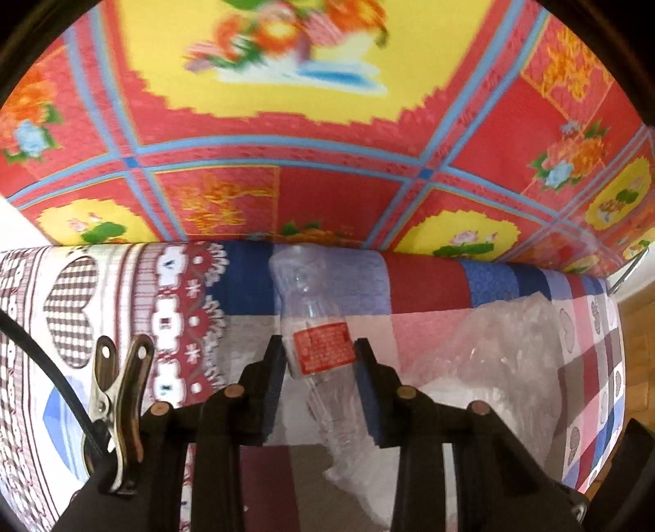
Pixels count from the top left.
Q: Give a pixel on a patchwork cloth, and its distance along the optical axis in inches.
A: <426, 282>, 6.8 inches
Q: how much further is the surface at <453, 232> than the surface at <400, 208> from the cam
Tell me briefly.
A: The surface at <453, 232> sits 0.9 inches further back.
Q: Give the pixel coordinates of a red floral sheet.
A: <328, 197>
Q: Tell me the distance from the camera to the surface at <165, 235>. Tell me briefly.
A: Depth: 6.1 inches.
